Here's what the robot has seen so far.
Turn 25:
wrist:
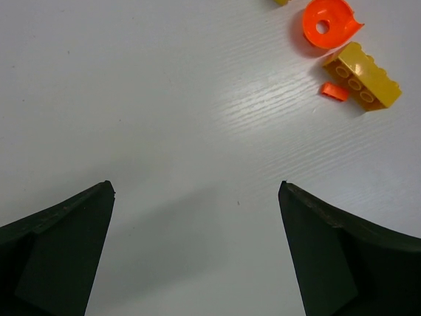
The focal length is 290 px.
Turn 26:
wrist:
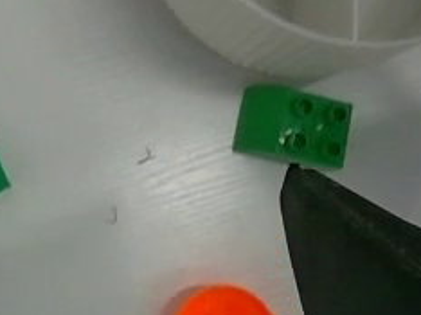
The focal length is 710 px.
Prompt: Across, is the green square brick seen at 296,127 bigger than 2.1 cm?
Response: yes

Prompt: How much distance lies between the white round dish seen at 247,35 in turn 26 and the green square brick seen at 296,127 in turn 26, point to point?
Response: 6.7 cm

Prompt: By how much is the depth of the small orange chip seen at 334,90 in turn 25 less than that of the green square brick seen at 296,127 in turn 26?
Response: 5.6 cm

